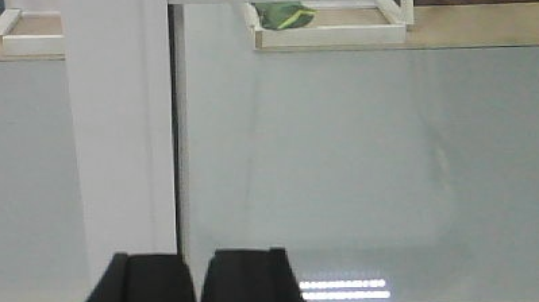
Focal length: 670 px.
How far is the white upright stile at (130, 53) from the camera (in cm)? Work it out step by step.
True span ~ 8.0 cm
Opposite edges: (65, 57), (167, 52)
Span in the image = sqrt((167 - 65)**2 + (57 - 52)**2) = 102 px
Depth = focal length * true span / span in the image = 670 * 8.0 / 102 = 52.5 cm
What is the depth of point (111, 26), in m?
0.507
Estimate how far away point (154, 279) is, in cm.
10.7
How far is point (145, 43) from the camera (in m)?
0.511
